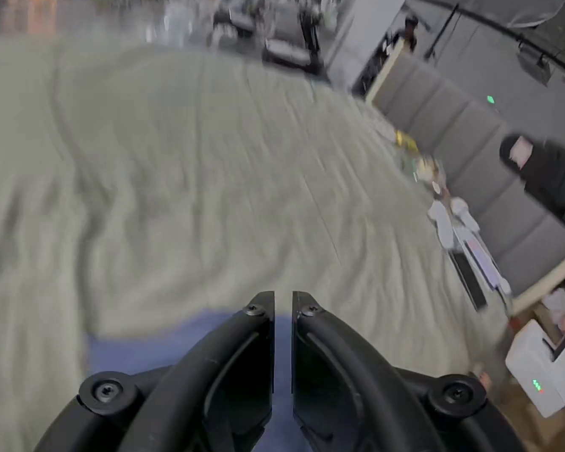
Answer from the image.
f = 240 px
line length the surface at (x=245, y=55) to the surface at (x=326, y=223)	3004 millimetres
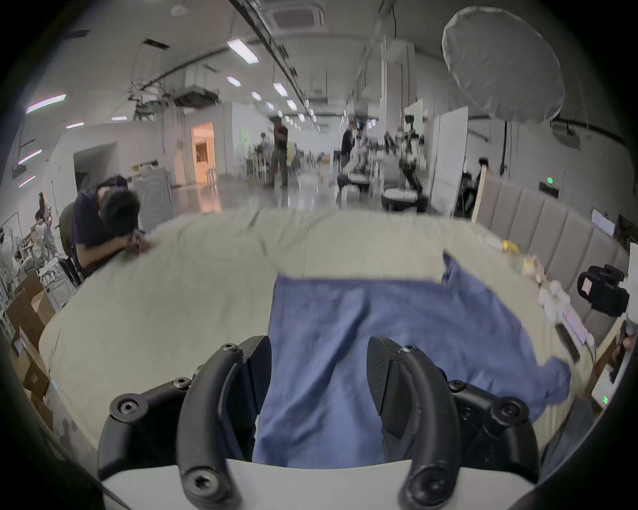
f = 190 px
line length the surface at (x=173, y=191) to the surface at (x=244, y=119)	3710 millimetres
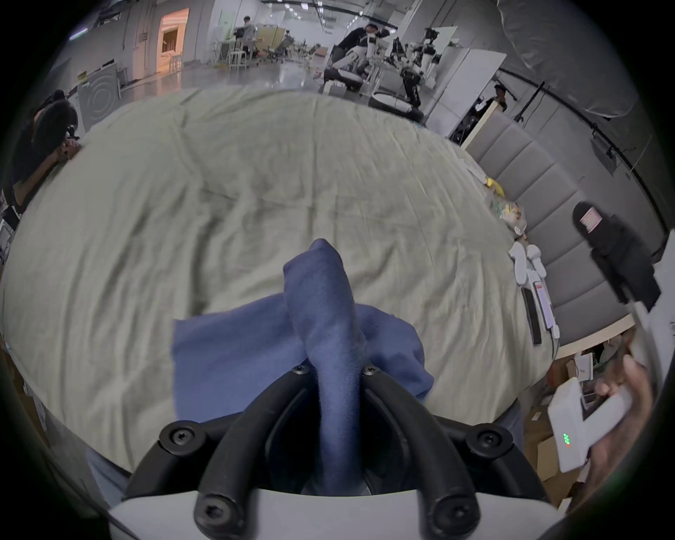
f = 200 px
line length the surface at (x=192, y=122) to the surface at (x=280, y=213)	417 millimetres
